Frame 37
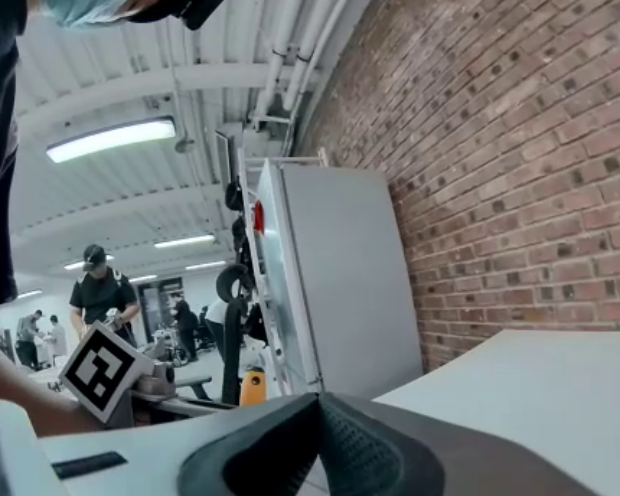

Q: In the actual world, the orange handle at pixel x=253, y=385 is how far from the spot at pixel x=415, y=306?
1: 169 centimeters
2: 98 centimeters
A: 2: 98 centimeters
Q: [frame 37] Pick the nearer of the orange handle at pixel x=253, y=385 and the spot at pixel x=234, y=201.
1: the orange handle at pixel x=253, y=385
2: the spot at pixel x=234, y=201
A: 1: the orange handle at pixel x=253, y=385
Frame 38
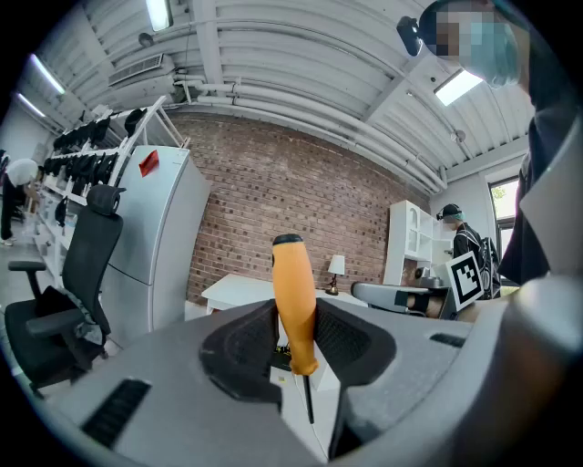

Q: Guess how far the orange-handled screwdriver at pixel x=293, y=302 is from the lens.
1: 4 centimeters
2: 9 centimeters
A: 2: 9 centimeters
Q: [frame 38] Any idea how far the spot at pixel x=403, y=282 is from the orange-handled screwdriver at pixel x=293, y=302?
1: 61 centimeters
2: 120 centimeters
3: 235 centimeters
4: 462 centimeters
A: 3: 235 centimeters
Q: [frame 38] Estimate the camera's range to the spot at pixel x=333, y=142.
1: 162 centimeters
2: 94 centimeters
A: 1: 162 centimeters
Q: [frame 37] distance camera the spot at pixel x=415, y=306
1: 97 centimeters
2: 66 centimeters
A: 1: 97 centimeters
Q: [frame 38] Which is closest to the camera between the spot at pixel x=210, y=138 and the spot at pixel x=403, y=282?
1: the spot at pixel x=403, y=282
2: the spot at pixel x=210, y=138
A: 2: the spot at pixel x=210, y=138
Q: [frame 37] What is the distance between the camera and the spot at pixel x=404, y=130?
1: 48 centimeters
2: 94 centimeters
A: 2: 94 centimeters
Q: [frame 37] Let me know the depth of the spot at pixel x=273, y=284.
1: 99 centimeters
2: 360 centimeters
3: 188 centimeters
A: 1: 99 centimeters
